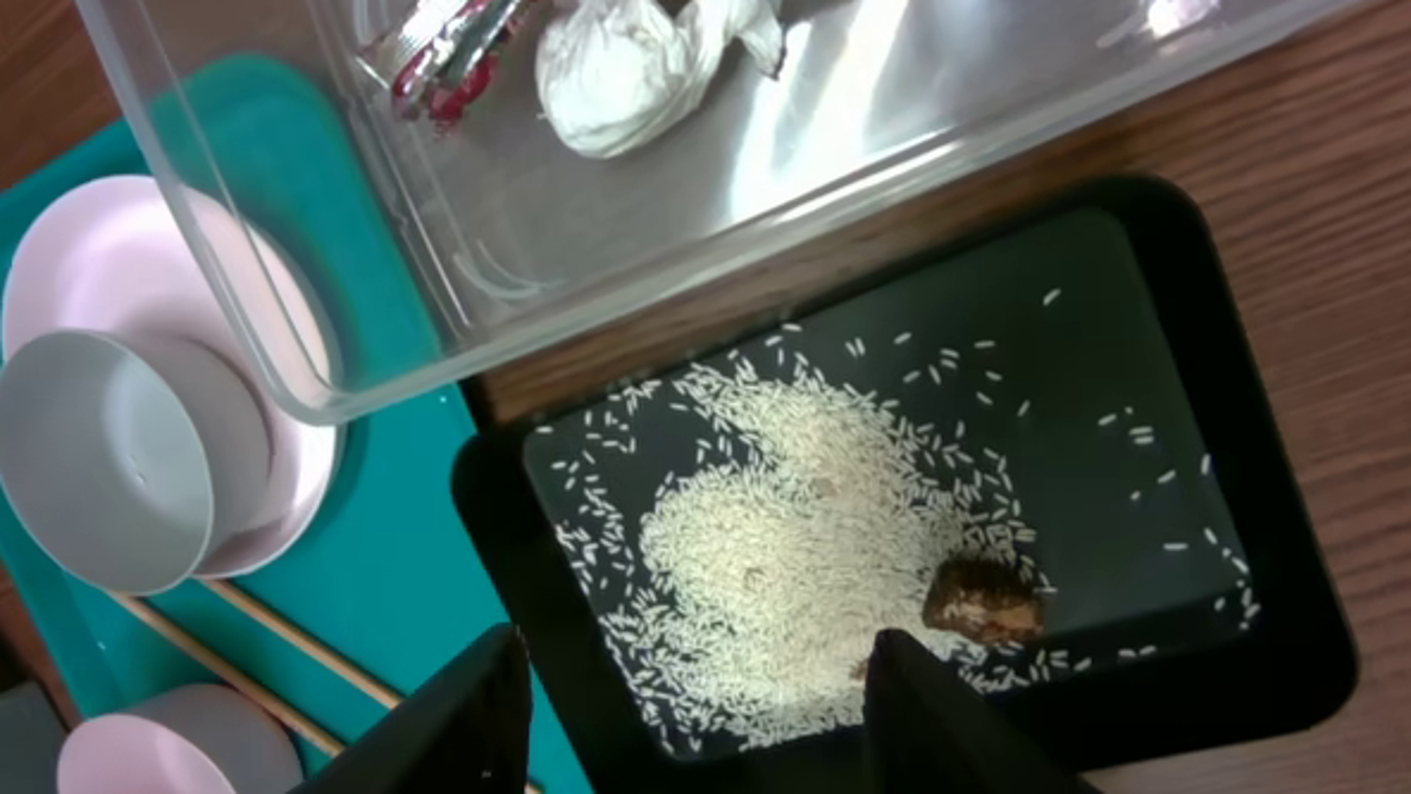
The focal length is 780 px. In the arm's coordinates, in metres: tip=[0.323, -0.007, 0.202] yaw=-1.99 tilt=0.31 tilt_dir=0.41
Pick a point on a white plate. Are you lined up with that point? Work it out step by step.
White plate: pixel (165, 256)
Going straight down, the gripper lands at: (823, 359)
Offset right in the picture: about -0.302 m
Offset up in the picture: about 0.035 m
Picture right, in the arm's axes = (cos(yaw), sin(yaw)) = (cos(-1.99), sin(-1.99)) = (-0.407, -0.913)
Picture up, in the arm's axes = (-sin(yaw), cos(yaw)) = (0.913, -0.407)
Move = offset right * picture right + offset up * picture up = -0.302 * (-0.407, -0.913) + 0.035 * (0.913, -0.407) = (0.155, 0.261) m
Target = tip + move = (0.323, -0.007) + (0.155, 0.261) = (0.478, 0.254) m
Length of the move = sqrt(0.155^2 + 0.261^2) = 0.304 m
Lined up (within 0.02 m)? 0.304 >= 0.02, so no
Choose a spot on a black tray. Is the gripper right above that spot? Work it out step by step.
Black tray: pixel (1226, 463)
Going straight down, the gripper lands at: (823, 359)
Offset right in the picture: about 0.138 m
Offset up in the picture: about -0.028 m
Picture right, in the arm's axes = (cos(yaw), sin(yaw)) = (cos(-1.99), sin(-1.99)) = (-0.407, -0.913)
Picture up, in the arm's axes = (-sin(yaw), cos(yaw)) = (0.913, -0.407)
Move = offset right * picture right + offset up * picture up = 0.138 * (-0.407, -0.913) + (-0.028) * (0.913, -0.407) = (-0.082, -0.115) m
Target = tip + move = (0.323, -0.007) + (-0.082, -0.115) = (0.241, -0.122) m
Length of the move = sqrt((-0.082)^2 + (-0.115)^2) = 0.141 m
Lined up (within 0.02 m)? 0.141 >= 0.02, so no
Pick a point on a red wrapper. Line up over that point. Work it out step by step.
Red wrapper: pixel (465, 34)
Going straight down, the gripper lands at: (823, 359)
Offset right in the picture: about -0.108 m
Offset up in the picture: about 0.108 m
Picture right, in the arm's axes = (cos(yaw), sin(yaw)) = (cos(-1.99), sin(-1.99)) = (-0.407, -0.913)
Picture up, in the arm's axes = (-sin(yaw), cos(yaw)) = (0.913, -0.407)
Move = offset right * picture right + offset up * picture up = -0.108 * (-0.407, -0.913) + 0.108 * (0.913, -0.407) = (0.143, 0.055) m
Target = tip + move = (0.323, -0.007) + (0.143, 0.055) = (0.466, 0.048) m
Length of the move = sqrt(0.143^2 + 0.055^2) = 0.153 m
Lined up to begin with (within 0.02 m)? 0.153 >= 0.02, so no
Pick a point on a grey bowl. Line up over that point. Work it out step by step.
Grey bowl: pixel (103, 458)
Going straight down, the gripper lands at: (823, 359)
Offset right in the picture: about -0.343 m
Offset up in the picture: about -0.062 m
Picture right, in the arm's axes = (cos(yaw), sin(yaw)) = (cos(-1.99), sin(-1.99)) = (-0.407, -0.913)
Picture up, in the arm's axes = (-sin(yaw), cos(yaw)) = (0.913, -0.407)
Move = offset right * picture right + offset up * picture up = -0.343 * (-0.407, -0.913) + (-0.062) * (0.913, -0.407) = (0.083, 0.338) m
Target = tip + move = (0.323, -0.007) + (0.083, 0.338) = (0.406, 0.331) m
Length of the move = sqrt(0.083^2 + 0.338^2) = 0.348 m
Lined up to begin with (within 0.02 m)? 0.348 >= 0.02, so no
